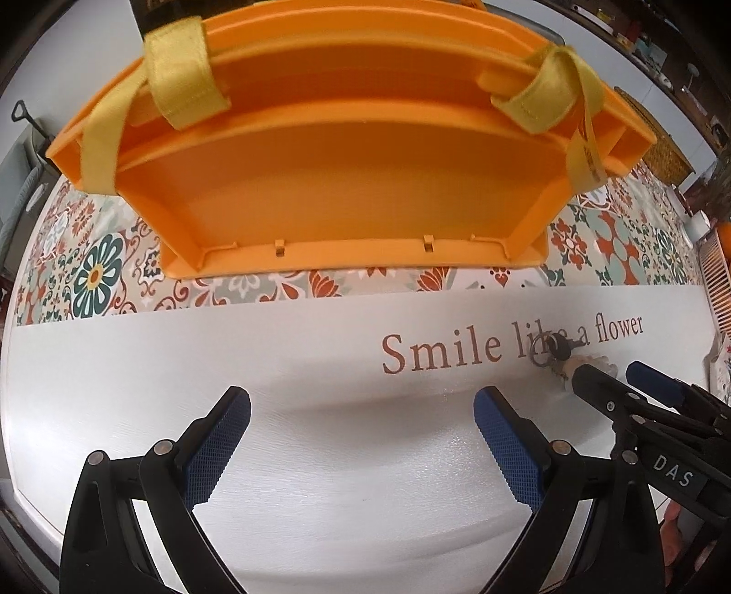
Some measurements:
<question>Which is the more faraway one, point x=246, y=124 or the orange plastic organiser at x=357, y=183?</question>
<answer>the orange plastic organiser at x=357, y=183</answer>
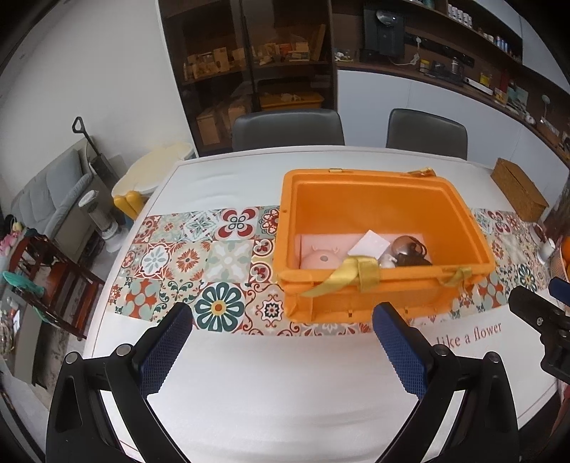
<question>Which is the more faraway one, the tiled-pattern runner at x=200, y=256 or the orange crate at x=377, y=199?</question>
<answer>the tiled-pattern runner</answer>
